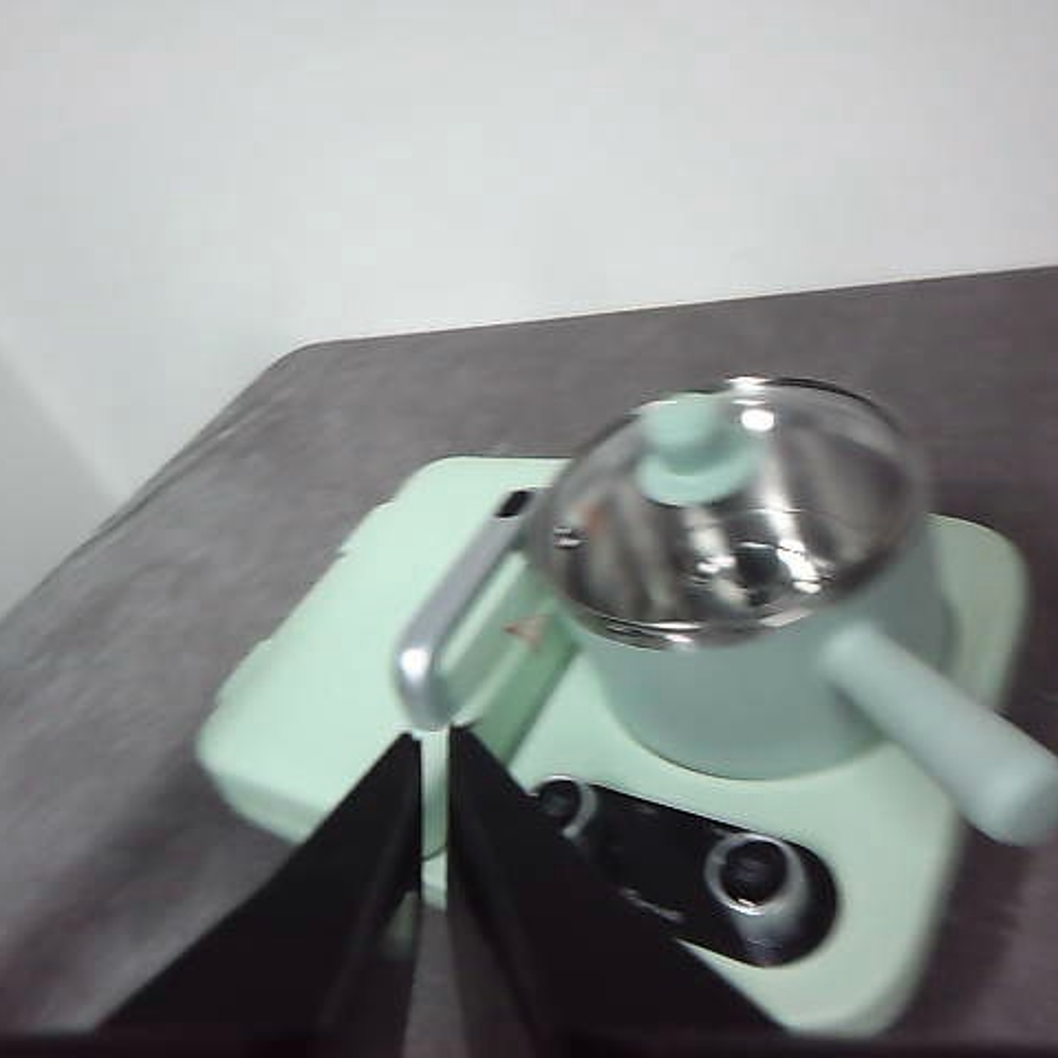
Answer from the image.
The overall length of the lid near [743, 501] works out to 15.1 cm.
Relative to the camera, the lid near [743, 501] sits at a depth of 39.7 cm.
